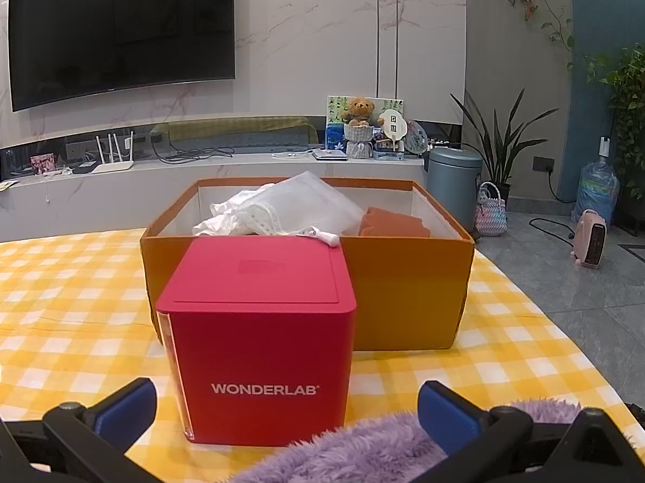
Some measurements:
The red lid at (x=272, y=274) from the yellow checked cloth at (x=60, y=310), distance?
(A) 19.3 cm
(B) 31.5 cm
B
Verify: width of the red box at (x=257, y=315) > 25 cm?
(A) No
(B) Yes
A
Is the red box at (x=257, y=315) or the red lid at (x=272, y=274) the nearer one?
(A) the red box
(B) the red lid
A
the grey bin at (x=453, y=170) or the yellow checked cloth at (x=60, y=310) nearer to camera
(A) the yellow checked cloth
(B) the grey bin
A
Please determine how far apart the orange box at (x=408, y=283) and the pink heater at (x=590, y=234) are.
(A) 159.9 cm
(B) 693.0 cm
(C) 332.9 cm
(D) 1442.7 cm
A
